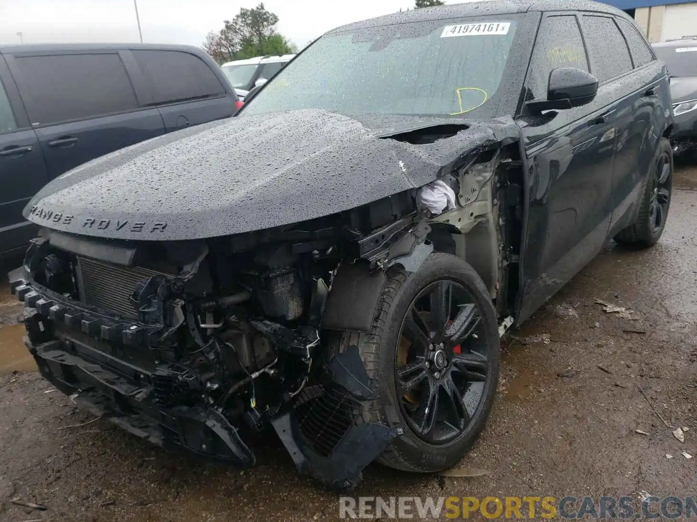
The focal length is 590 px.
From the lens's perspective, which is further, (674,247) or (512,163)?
(674,247)

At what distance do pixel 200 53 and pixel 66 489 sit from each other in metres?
4.84

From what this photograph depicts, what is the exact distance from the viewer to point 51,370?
2488 millimetres

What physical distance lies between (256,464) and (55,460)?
0.90m

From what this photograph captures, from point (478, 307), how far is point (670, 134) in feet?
11.6

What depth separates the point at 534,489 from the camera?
231 centimetres

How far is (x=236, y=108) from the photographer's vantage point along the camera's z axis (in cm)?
603

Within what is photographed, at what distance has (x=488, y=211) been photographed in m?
2.72

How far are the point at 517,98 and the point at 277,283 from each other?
161 centimetres

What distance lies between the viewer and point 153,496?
234 centimetres

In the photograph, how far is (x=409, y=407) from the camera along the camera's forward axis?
2.39 m

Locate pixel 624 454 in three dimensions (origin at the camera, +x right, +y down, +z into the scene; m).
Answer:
(1.17, 0.82, 2.49)

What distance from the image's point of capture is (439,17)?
10.9 feet

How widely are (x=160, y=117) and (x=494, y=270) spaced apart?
3.85 meters

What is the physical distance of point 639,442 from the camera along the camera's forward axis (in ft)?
8.43

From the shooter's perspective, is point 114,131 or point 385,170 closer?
point 385,170

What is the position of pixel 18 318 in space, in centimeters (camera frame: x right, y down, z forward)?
(-229, 40, 408)

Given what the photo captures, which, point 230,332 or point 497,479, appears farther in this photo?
point 497,479

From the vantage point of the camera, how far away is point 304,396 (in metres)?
2.16

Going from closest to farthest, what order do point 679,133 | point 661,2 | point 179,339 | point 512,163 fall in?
point 179,339 → point 512,163 → point 679,133 → point 661,2

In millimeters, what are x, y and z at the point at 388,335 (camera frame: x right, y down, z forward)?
(144, 267, 2102)

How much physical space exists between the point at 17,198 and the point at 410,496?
12.6 feet

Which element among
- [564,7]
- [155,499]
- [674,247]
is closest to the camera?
[155,499]
